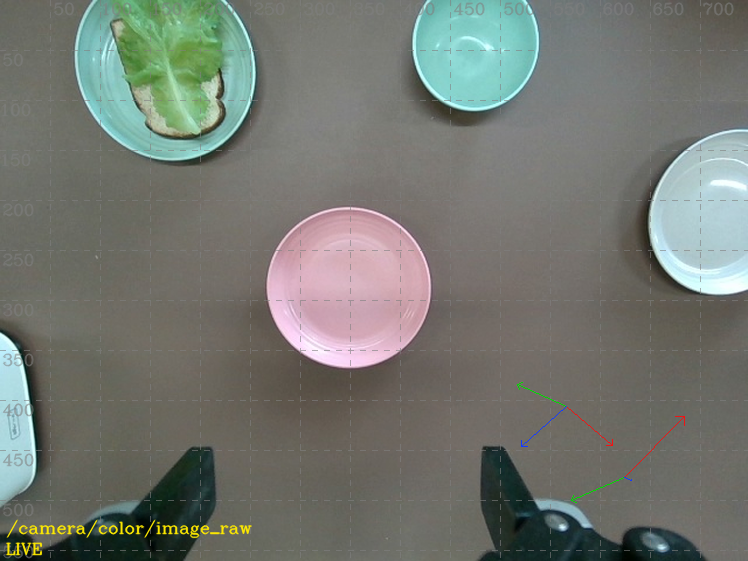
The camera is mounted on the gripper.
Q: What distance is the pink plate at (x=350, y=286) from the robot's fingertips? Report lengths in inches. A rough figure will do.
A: Around 16 inches
